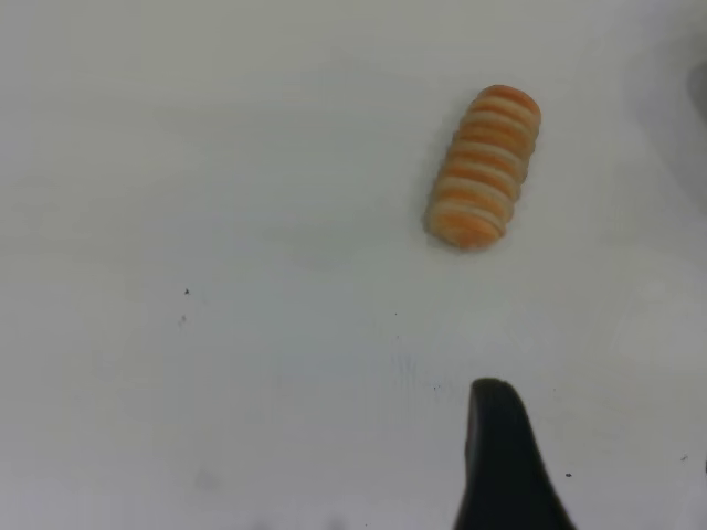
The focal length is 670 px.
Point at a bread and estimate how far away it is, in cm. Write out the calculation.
Location: (484, 166)
Edges: (447, 152), (523, 183)
Span in pixels = √((523 − 447)² + (183 − 152)²) = 82 px
Actual span ≈ 6.3 cm
Depth = focal length × actual span ÷ span in pixels = 670 × 6.3 ÷ 82 = 51.5 cm
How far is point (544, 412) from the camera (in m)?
0.486
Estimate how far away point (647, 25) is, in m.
0.634
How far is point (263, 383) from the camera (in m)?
0.473
